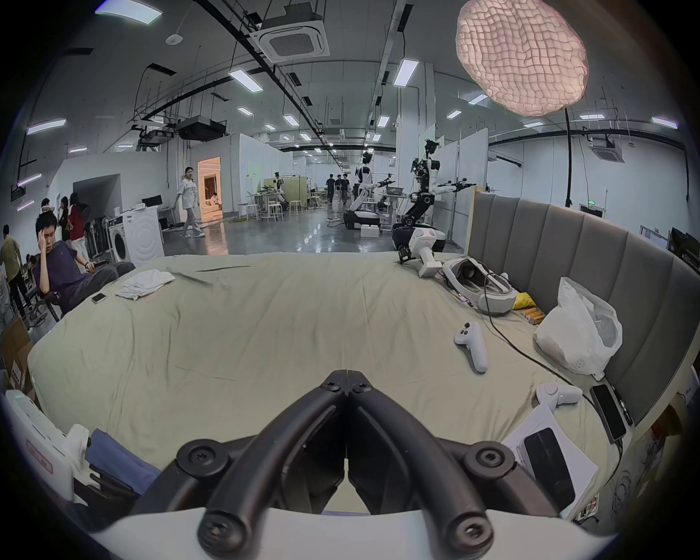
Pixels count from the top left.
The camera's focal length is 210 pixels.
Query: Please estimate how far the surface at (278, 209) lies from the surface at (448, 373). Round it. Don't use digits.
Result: Six hundred one centimetres.
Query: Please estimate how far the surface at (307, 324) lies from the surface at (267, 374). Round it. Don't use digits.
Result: Sixteen centimetres.
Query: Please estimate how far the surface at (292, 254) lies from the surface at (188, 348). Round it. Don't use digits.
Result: Sixty-seven centimetres.
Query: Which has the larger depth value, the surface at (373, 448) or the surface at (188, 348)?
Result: The surface at (188, 348).
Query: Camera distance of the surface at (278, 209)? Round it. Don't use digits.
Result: Five hundred forty-eight centimetres.
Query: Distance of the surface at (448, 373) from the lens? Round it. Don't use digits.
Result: Thirty-four centimetres.
